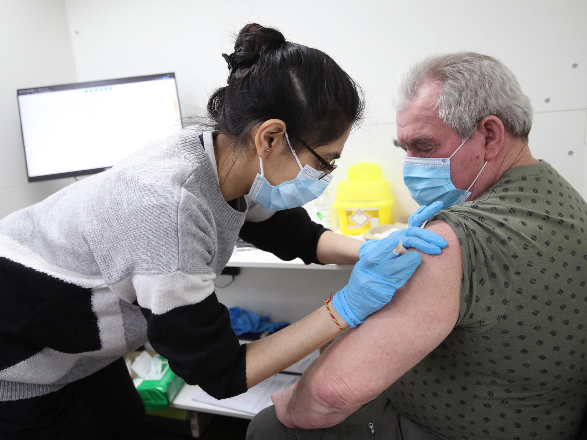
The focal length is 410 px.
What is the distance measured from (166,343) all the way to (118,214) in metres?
0.28

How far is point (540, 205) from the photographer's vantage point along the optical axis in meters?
0.92

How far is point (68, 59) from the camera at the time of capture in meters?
2.46

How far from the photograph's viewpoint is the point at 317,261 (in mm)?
1489

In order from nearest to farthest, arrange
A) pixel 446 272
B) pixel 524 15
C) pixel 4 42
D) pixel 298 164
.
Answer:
pixel 446 272, pixel 298 164, pixel 524 15, pixel 4 42

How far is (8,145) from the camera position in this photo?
212cm

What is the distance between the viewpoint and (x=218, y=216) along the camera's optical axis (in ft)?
3.42

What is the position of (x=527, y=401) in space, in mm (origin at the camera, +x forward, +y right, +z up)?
(944, 534, -415)

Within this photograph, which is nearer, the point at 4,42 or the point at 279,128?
the point at 279,128

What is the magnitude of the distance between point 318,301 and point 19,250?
1.67 meters

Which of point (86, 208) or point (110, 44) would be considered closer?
point (86, 208)

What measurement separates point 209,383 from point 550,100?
1.83m

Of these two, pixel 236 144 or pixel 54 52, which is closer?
pixel 236 144

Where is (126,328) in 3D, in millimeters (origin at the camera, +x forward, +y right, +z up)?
(1024, -415, -269)

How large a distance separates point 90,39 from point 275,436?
2.37 meters

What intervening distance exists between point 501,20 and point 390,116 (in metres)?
0.61

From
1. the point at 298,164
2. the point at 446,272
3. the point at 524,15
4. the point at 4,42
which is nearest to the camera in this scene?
the point at 446,272

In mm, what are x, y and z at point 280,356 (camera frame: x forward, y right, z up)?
(964, -31, -319)

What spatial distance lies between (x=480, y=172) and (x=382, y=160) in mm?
1056

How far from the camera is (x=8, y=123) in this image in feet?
6.96

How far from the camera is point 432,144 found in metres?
1.08

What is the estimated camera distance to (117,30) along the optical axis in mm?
2344

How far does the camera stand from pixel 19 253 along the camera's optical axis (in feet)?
3.15
